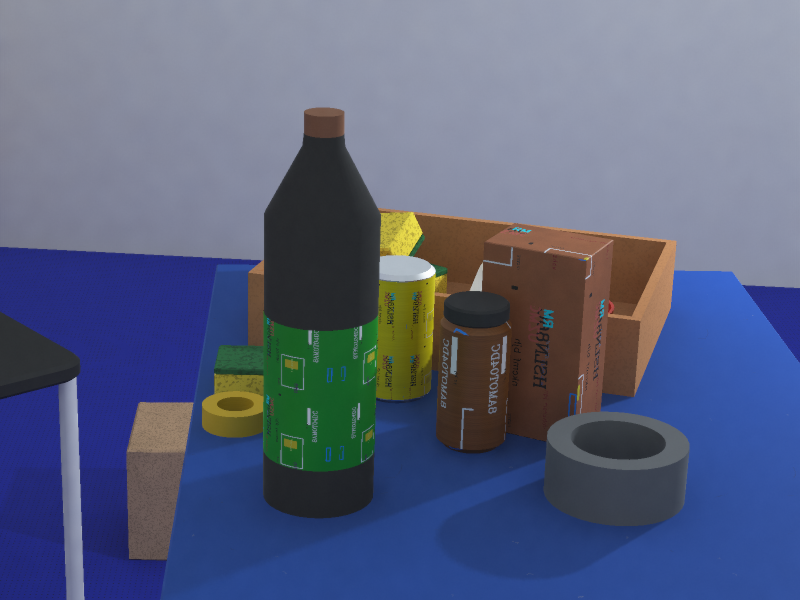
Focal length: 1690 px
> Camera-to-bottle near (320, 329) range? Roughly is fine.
4 feet
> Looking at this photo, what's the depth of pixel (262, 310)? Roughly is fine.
5 feet
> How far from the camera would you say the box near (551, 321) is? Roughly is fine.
5 feet
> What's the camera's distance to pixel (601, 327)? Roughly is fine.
5 feet
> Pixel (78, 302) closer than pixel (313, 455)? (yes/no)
No
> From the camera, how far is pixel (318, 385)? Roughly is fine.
4 feet
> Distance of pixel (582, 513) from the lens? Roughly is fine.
4 feet
